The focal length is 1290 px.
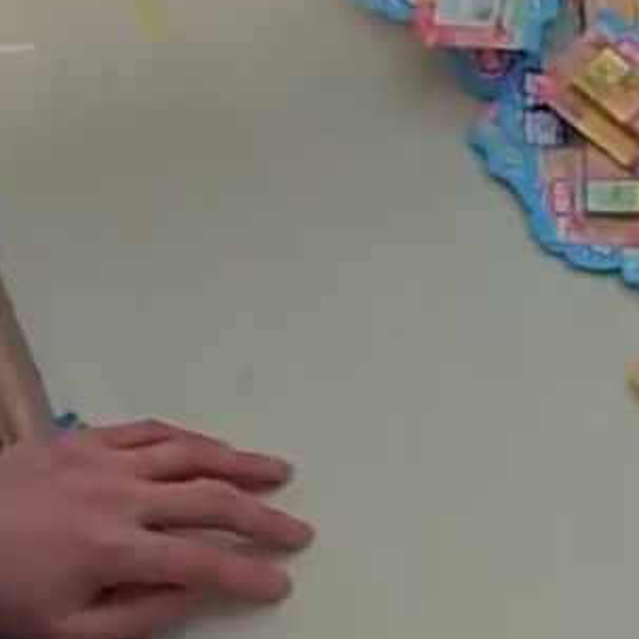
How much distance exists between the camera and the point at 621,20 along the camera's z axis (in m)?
0.646

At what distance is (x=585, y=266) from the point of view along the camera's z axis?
616 millimetres

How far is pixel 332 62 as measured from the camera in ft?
2.168

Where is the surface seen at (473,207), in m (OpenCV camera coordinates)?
(0.076, -0.055, 0.632)

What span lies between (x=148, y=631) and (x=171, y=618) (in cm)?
1.0

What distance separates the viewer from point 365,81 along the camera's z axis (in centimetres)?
65.7

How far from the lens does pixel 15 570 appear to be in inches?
19.89

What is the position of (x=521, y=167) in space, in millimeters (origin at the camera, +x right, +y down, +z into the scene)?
(100, -75, 633)

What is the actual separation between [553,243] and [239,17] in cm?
20.4

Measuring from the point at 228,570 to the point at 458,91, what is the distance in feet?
0.890

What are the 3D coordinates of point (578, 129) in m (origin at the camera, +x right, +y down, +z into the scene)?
(0.128, -0.094, 0.628)

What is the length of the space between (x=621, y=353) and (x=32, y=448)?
0.266m

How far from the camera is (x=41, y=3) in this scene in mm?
675

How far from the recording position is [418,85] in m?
0.653

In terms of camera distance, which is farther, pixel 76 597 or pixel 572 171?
pixel 572 171

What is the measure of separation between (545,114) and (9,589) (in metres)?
0.336

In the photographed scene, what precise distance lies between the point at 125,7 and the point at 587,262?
0.277 metres

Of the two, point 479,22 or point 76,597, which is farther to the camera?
point 479,22

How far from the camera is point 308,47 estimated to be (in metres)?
0.664

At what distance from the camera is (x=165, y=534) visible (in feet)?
1.693
